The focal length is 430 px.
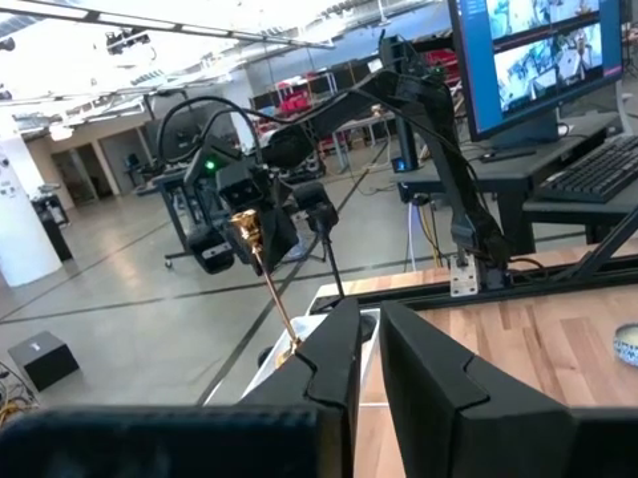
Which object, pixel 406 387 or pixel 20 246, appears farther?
pixel 20 246

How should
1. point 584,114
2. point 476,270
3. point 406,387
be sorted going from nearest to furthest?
point 406,387 < point 476,270 < point 584,114

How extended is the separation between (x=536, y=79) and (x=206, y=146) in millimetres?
736

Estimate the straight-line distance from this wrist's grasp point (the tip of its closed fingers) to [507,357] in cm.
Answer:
55.0

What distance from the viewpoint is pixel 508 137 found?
102.2 centimetres

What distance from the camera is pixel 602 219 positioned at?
0.74 meters

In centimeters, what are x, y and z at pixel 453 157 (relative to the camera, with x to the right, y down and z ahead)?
(21.3, -12.9, 67.2)

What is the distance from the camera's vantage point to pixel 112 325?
291.6 centimetres

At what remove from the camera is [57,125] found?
189.06 inches

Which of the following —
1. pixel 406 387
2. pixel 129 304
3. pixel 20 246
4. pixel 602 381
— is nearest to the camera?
pixel 406 387

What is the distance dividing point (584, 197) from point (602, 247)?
0.18 meters

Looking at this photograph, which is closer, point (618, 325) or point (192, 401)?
point (618, 325)

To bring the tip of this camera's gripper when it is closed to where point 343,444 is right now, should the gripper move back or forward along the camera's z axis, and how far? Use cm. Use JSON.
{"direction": "back", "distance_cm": 4.8}

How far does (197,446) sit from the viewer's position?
3.6cm

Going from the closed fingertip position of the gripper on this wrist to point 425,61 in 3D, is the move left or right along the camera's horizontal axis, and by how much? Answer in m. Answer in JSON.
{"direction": "right", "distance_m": 0.143}

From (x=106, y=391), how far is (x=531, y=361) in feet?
7.46

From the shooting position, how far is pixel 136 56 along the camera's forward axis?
14.440 ft

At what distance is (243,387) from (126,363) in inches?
34.51

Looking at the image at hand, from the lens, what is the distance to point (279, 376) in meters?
0.07

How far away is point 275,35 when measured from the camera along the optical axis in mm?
4363

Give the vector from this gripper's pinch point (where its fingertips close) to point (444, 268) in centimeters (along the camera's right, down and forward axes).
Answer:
(23.0, 3.8, 71.5)

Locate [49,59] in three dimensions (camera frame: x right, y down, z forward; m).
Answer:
(-2.605, -1.745, 4.211)

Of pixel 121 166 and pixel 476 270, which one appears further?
pixel 121 166

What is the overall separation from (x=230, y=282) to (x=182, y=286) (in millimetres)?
418

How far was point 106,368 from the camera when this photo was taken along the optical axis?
244.6 cm

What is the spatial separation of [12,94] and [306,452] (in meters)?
5.34

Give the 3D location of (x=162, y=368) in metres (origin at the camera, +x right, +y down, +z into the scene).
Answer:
(-0.822, 0.684, 2.279)
